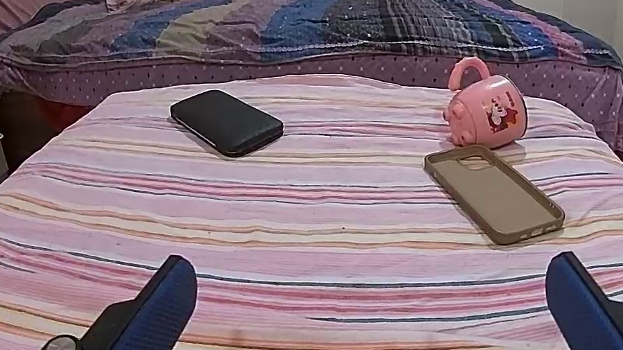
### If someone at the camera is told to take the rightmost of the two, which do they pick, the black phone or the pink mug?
the pink mug

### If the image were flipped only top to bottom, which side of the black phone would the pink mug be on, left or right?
right

